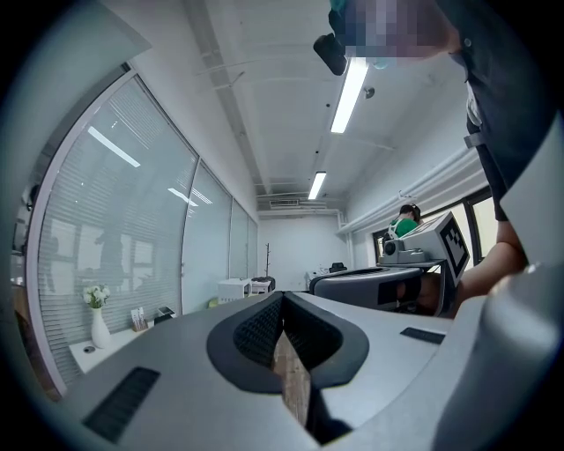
Is point (x=210, y=147) more than 2.2 ft from where the picture was taken? Yes or no?
Answer: Yes.
I want to know how far point (x=269, y=143) is from the camera. Measure in feet. No need to be exact.
Answer: 8
Tell me how far into the scene point (x=363, y=249) sits, measured from the camera. Measure in feet. No need to be exact.
Answer: 12
Tell me which of point (x=197, y=230) and point (x=302, y=189) is more distant from the lens.
Answer: point (x=302, y=189)
Kindly provide the distance between point (x=210, y=147) and point (x=197, y=230). Measure in feet. No need to be exact.
Answer: 4
How far does point (x=277, y=132) sit from point (x=363, y=249), in feet? No need to be exact.
Answer: 12
Which is farther away in this picture, point (x=277, y=132) or point (x=196, y=189)?
Answer: point (x=277, y=132)
